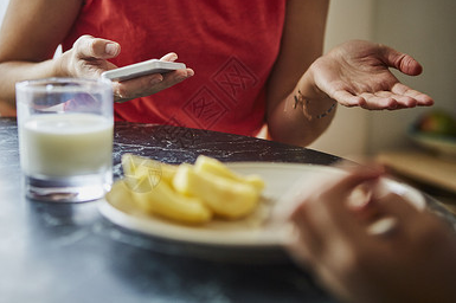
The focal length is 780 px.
Operator: The white plate nearer to the lens than the glass of milk @ (65, 137)?
Robot: Yes
Operator: Let me know the depth of the smartphone.
Robot: 32.7 in
Operator: Which is nearest the camera out of the spot at pixel (46, 243) and the spot at pixel (231, 71)?
Robot: The spot at pixel (46, 243)
